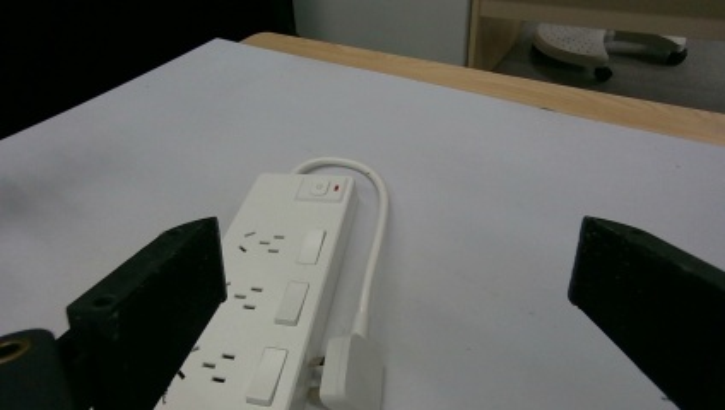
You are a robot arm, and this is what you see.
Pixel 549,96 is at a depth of 43.6 cm.
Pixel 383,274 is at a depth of 26.2 cm.
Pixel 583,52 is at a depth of 153.5 cm.
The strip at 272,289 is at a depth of 23.4 cm.
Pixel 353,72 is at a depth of 49.8 cm.
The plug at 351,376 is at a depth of 18.4 cm.
